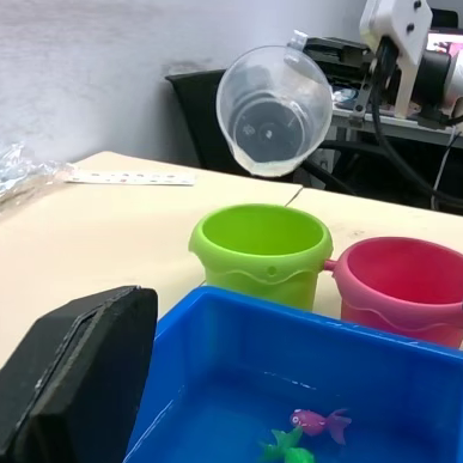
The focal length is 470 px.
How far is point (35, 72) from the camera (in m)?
0.713
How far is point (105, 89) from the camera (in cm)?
83.0
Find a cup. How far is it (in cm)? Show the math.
Pixel: (275, 111)
Opposite edges: (230, 150), (316, 64)
Span in pixels = √((316 - 230)² + (150 - 64)²) = 122 px
Actual span ≈ 9.7 cm
Distance from the camera = focal length × actual span / span in pixels = 470 × 9.7 / 122 = 37.4 cm
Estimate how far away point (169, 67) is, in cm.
93.9
